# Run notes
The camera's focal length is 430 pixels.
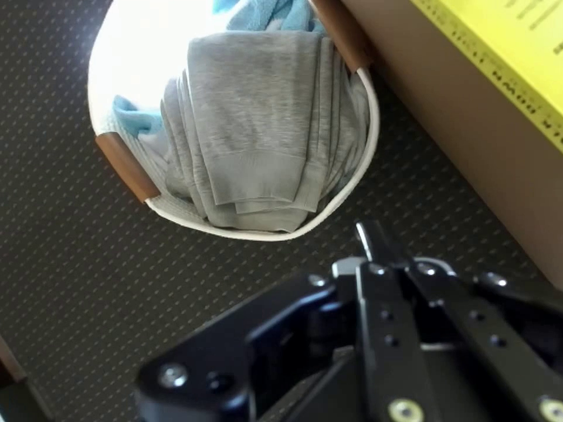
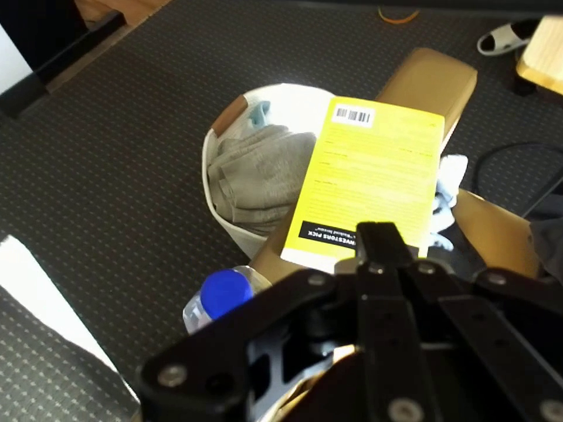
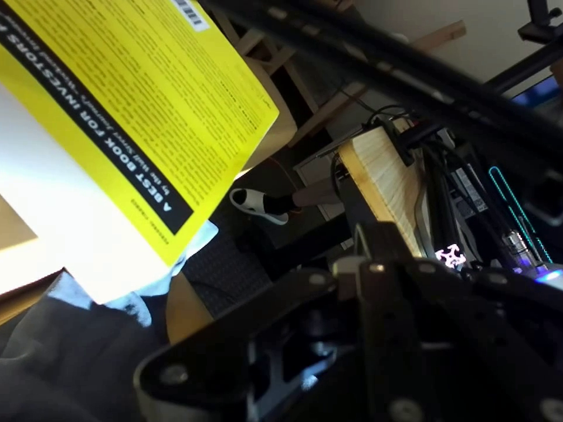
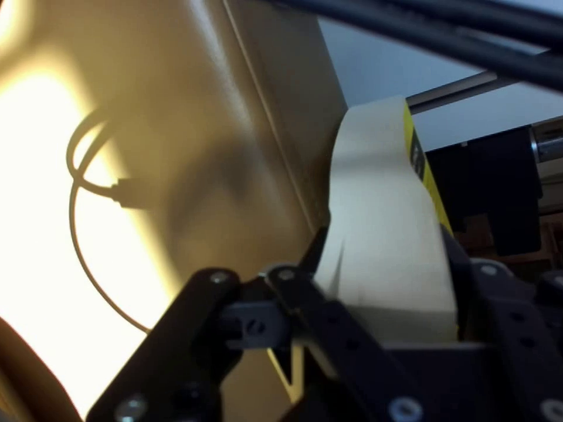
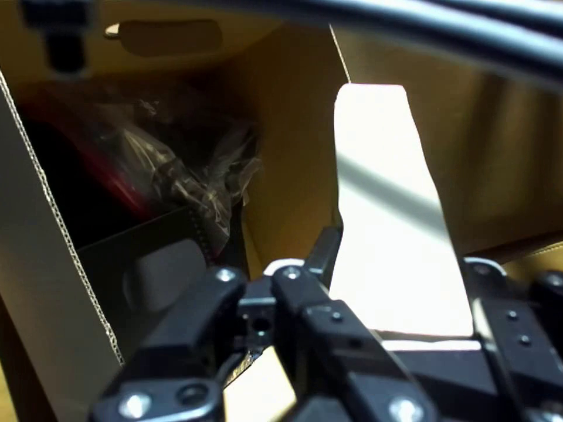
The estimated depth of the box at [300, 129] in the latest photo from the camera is 51.0 centimetres.
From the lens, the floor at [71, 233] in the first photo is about 107.1 centimetres away.
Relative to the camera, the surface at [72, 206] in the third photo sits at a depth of 16.7 centimetres.
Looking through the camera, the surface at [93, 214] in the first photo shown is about 104.8 centimetres away.
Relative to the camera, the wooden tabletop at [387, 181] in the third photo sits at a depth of 51.3 centimetres.
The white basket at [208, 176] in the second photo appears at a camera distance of 94.2 centimetres.
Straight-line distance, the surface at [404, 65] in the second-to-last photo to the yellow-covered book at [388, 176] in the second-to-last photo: 126.4 centimetres.
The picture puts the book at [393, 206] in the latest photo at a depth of 16.2 centimetres.
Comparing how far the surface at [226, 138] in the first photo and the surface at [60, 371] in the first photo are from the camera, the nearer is the surface at [226, 138] in the first photo.
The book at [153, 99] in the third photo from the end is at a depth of 21.6 centimetres.
